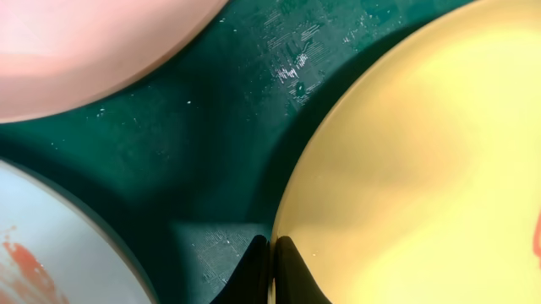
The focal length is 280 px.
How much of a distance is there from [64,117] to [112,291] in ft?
0.209

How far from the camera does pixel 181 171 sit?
10.2 cm

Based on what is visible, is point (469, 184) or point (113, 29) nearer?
point (113, 29)

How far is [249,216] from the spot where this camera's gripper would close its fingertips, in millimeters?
18

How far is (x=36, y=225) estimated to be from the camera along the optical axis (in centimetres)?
9.3

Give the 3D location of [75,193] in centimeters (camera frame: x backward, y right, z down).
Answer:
(-9.9, -7.1, 1.5)

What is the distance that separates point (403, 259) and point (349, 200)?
1.45 inches

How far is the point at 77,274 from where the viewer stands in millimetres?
97

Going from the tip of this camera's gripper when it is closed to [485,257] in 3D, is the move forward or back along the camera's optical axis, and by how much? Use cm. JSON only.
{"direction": "forward", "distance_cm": 2.0}

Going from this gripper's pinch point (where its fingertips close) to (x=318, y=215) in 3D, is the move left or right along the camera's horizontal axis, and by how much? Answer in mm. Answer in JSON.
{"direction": "right", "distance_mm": 19}

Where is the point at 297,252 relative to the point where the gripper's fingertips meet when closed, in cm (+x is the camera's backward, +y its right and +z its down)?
(1.6, 0.8, -0.5)

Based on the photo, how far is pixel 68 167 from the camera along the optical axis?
0.097 meters

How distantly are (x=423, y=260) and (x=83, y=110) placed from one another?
0.466 feet

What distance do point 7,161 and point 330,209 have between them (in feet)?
0.380

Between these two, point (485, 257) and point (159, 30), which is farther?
point (485, 257)

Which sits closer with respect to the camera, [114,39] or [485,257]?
[114,39]

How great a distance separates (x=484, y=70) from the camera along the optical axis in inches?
3.79

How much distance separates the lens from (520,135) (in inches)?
4.06

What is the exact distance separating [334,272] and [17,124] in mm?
126

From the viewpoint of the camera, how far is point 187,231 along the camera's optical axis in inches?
4.21

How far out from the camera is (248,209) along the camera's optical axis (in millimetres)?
108

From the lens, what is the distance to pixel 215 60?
0.312ft

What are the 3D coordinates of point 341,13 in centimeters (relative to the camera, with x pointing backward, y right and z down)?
(-9.7, 2.5, -4.9)

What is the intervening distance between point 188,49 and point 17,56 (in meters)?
0.051

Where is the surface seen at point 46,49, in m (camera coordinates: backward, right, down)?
(-0.084, -0.070, -0.032)
